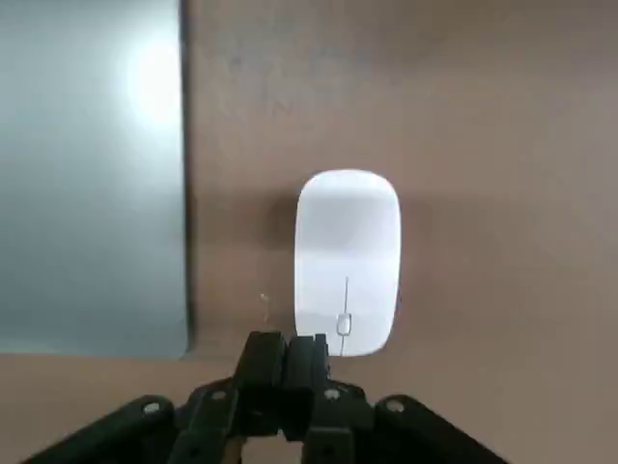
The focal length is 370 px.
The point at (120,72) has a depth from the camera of 0.193 m.
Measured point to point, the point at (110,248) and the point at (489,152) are 0.224 m apart.
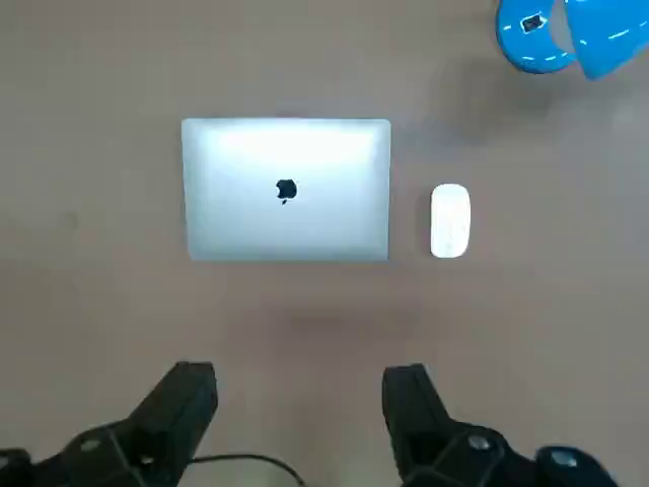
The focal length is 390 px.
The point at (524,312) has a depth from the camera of 0.627 m.
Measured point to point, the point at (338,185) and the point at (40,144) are 0.443 m apart.
